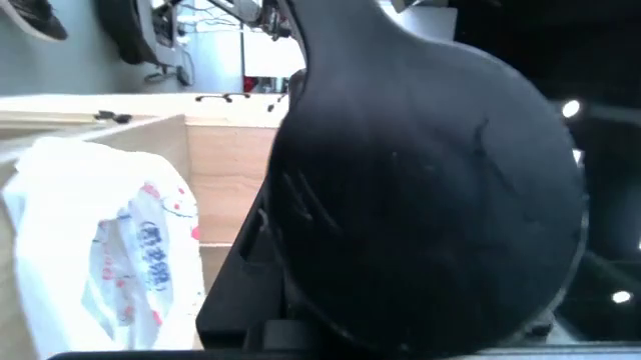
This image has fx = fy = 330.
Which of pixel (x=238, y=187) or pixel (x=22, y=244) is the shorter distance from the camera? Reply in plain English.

That's pixel (x=22, y=244).

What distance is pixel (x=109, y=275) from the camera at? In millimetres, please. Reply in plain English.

That's 430 mm.

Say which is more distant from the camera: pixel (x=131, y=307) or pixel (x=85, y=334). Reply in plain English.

Pixel (x=131, y=307) is further.

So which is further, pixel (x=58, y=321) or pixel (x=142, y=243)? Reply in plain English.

Pixel (x=142, y=243) is deeper.

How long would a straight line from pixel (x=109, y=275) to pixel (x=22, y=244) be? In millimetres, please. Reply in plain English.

It comes to 167 mm.

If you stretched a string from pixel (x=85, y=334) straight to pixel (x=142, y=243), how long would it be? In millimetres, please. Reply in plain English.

Straight line: 209 mm.

